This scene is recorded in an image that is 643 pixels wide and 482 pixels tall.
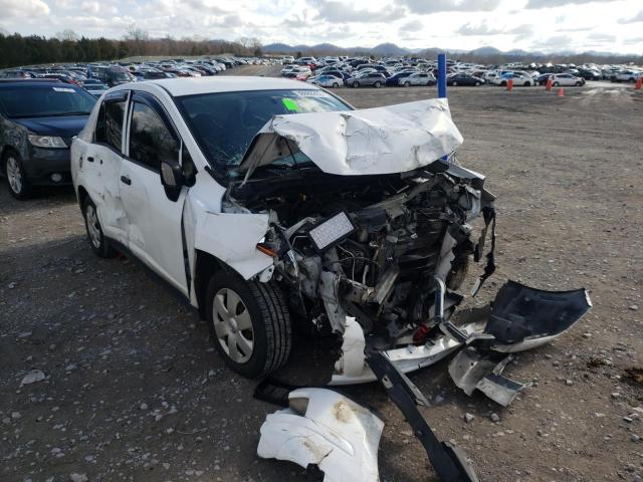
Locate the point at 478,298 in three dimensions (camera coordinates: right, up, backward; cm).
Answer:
(137, -50, -433)

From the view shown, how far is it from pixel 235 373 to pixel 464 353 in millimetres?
1523

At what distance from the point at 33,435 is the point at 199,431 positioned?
0.95 meters

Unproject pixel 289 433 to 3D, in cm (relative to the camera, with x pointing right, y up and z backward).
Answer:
(-16, -97, -250)

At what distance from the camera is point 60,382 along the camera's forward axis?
11.0 feet

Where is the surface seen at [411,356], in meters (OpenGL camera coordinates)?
(0.55, -0.71, -3.01)

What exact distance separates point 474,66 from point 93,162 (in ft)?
205

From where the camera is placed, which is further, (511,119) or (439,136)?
(511,119)

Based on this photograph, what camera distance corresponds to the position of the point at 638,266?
192 inches

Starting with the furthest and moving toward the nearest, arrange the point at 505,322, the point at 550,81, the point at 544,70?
the point at 544,70 → the point at 550,81 → the point at 505,322

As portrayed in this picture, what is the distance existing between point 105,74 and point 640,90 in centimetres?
3416

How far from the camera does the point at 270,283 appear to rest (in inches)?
118

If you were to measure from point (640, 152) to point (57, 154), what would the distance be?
11164 millimetres

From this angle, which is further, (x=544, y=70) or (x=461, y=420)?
(x=544, y=70)

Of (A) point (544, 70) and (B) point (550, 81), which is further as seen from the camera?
(A) point (544, 70)

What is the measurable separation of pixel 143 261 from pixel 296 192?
161 centimetres

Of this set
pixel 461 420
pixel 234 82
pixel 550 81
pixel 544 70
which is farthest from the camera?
pixel 544 70

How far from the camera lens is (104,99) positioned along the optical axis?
15.5 ft

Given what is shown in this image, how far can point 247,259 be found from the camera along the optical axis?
2.84m

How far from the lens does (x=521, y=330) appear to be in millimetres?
3465

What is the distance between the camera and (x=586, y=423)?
2.86m

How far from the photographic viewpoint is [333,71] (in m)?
44.5

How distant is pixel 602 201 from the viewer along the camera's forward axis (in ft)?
23.0
